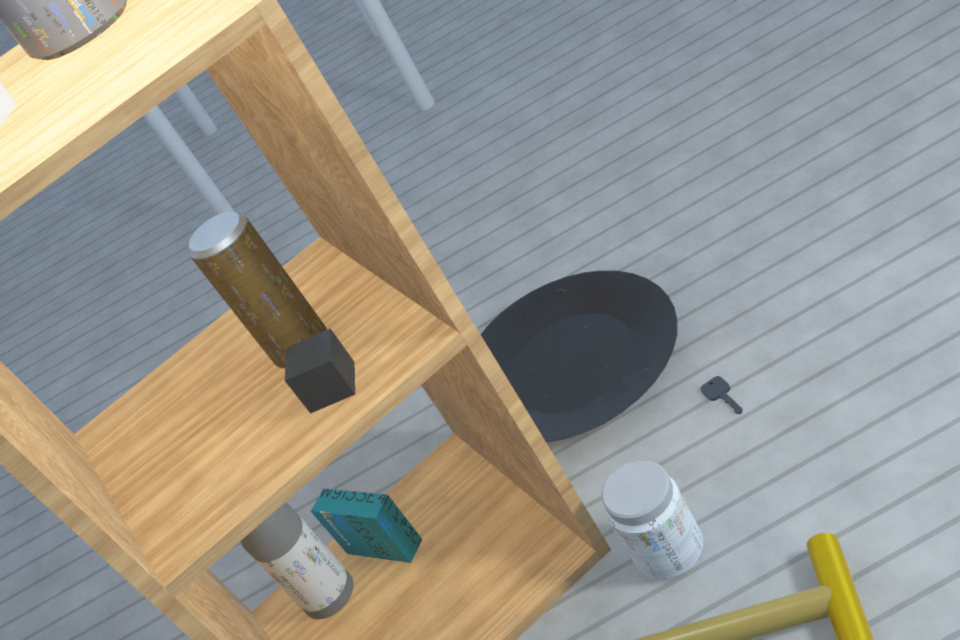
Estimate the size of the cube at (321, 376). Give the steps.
Actual span ≈ 5.5 cm
Edge pixels: (305, 339), (333, 403)
Apparent span = √((333 - 305)² + (403 - 339)²) = 70 px
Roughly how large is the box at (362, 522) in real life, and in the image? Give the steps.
Actual span ≈ 10.3 cm
Edge pixels: (315, 516), (416, 531)
Apparent span = √((416 - 315)² + (531 - 516)²) = 102 px
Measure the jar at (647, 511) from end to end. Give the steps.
Actual span ≈ 10.8 cm
Edge pixels: (622, 466), (681, 572)
Apparent span = √((681 - 622)² + (572 - 466)²) = 121 px
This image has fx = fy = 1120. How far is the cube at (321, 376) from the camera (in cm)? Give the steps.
Depth = focal length · actual span / apparent span = 1120 · 5.5 / 70 = 88.0 cm
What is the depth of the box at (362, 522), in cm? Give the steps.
Depth = focal length · actual span / apparent span = 1120 · 10.3 / 102 = 113.1 cm
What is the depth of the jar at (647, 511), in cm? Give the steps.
Depth = focal length · actual span / apparent span = 1120 · 10.8 / 121 = 100.0 cm
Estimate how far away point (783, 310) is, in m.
1.180
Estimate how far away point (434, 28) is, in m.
2.078
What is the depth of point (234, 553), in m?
1.279
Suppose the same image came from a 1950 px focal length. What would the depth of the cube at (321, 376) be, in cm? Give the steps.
Depth = focal length · actual span / apparent span = 1950 · 5.5 / 70 = 153.2 cm
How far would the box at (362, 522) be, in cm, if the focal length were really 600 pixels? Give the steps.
Depth = focal length · actual span / apparent span = 600 · 10.3 / 102 = 60.6 cm
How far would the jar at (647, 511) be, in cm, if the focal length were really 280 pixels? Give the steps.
Depth = focal length · actual span / apparent span = 280 · 10.8 / 121 = 25.0 cm
